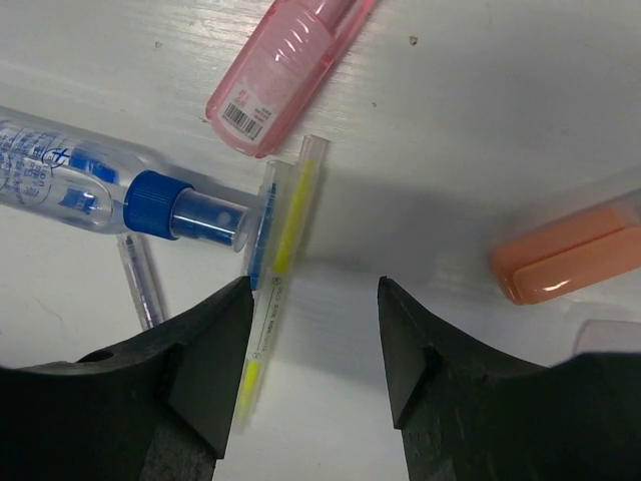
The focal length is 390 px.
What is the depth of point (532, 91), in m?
0.124
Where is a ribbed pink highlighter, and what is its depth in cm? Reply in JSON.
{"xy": [291, 70], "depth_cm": 12.3}
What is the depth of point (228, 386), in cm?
11.6
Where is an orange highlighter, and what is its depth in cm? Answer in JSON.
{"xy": [571, 256], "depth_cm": 12.6}
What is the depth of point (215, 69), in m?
0.137
